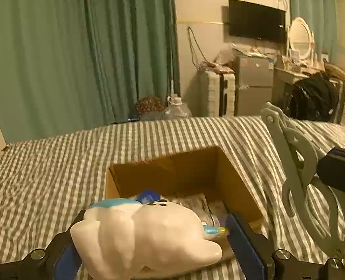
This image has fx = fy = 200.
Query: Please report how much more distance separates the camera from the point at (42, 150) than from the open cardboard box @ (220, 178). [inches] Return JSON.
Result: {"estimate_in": 7.7}
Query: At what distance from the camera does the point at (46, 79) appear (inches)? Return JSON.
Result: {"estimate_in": 42.1}
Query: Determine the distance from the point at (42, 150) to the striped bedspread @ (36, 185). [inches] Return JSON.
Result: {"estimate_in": 7.4}
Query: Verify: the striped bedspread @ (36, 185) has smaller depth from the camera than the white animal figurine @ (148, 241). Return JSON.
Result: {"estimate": false}
